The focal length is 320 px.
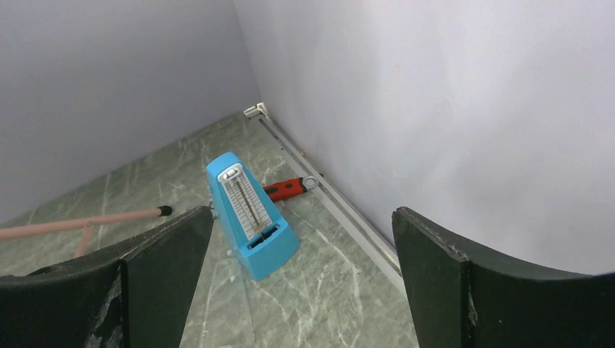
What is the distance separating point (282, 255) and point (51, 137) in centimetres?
50.3

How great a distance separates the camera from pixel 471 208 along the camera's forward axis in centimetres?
32.3

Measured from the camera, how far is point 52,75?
1.789ft

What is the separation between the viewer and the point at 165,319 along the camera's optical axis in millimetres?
105

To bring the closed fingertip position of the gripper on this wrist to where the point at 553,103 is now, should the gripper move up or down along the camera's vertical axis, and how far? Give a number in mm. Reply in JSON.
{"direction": "up", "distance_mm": 65}

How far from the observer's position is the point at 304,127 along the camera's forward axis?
2.051ft

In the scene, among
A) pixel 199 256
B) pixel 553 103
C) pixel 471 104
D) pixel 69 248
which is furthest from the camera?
pixel 69 248

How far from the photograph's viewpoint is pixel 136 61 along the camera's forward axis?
0.60 metres

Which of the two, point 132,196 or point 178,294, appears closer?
point 178,294

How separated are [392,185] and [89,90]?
1.899ft

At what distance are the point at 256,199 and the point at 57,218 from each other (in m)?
0.47

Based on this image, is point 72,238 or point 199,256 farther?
point 72,238

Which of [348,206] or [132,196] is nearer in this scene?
[348,206]

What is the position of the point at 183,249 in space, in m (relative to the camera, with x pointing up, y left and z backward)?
(-0.029, 0.049, -0.120)

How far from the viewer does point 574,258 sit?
9.81 inches

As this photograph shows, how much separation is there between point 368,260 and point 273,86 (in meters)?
0.40

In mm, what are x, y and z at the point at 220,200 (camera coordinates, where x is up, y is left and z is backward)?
(-36, 119, -402)

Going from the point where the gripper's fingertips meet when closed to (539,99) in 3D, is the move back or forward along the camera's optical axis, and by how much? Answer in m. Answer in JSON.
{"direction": "forward", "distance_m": 0.064}

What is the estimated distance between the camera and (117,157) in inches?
26.89

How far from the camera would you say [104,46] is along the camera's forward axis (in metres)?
0.56

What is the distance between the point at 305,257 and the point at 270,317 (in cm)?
10.4

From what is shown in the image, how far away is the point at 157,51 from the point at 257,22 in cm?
21.0

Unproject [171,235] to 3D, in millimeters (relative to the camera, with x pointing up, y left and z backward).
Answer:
(-22, 50, -110)

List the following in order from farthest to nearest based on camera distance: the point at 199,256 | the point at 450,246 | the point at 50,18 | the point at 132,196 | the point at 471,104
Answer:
the point at 132,196 → the point at 50,18 → the point at 471,104 → the point at 199,256 → the point at 450,246

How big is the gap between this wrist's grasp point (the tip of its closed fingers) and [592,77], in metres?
0.19

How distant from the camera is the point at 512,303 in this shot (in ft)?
0.20

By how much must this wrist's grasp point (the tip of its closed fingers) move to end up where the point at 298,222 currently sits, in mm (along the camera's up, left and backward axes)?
(-68, 20, -403)
